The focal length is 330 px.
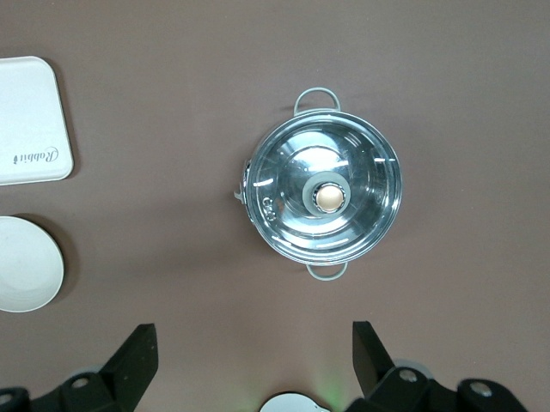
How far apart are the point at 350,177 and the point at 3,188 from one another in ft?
2.16

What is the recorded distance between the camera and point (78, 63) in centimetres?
58.9

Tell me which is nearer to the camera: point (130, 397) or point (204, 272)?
point (130, 397)

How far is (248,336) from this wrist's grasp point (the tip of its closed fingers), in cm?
58.5

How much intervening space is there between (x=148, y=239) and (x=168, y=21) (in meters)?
0.40

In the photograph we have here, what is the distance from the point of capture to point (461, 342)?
27.83 inches

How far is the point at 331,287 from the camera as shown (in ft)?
2.24

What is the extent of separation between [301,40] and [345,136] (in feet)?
0.63

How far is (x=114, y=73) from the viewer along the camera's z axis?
0.59m

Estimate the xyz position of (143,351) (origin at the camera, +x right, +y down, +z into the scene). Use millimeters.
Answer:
(-54, 58, 133)

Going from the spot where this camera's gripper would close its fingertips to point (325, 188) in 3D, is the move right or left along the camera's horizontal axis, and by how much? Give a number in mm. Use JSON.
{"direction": "right", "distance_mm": 77}

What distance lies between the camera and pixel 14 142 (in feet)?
2.02

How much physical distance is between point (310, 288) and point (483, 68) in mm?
524

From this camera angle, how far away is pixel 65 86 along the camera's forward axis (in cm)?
59.7

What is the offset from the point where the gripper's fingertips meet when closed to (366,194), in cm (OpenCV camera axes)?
(16.4, -8.2, 40.6)

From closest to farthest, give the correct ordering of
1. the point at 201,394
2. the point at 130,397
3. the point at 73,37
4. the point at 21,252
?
the point at 130,397 → the point at 73,37 → the point at 21,252 → the point at 201,394

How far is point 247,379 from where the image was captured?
72.6 centimetres

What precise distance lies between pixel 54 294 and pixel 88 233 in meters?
0.14

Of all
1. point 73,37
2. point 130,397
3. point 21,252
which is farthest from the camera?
point 21,252

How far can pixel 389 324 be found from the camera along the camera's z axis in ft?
2.29

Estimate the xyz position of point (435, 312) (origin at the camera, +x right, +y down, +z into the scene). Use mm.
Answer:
(331, 219, 691)

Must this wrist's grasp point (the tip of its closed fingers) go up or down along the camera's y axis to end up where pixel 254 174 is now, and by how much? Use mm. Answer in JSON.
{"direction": "up", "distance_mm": 113}

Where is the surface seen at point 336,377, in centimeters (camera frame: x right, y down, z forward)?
(13.0, 37.3, 72.5)

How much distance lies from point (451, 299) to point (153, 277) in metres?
0.62

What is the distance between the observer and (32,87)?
594 mm

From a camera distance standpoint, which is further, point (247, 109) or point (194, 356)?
point (194, 356)

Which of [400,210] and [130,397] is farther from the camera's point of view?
[400,210]
